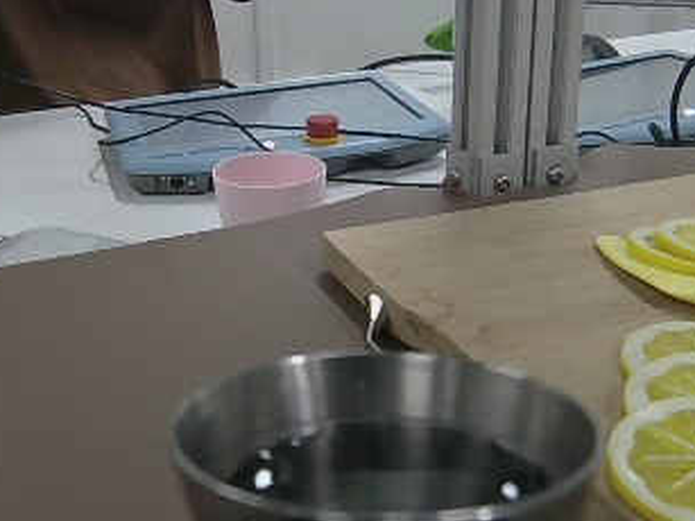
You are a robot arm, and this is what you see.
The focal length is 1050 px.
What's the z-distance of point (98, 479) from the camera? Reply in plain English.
Approximately 33.7 centimeters.
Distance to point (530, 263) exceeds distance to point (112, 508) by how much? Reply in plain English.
That's about 12.6 centimeters.
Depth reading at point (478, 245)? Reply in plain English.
46.8 centimeters.
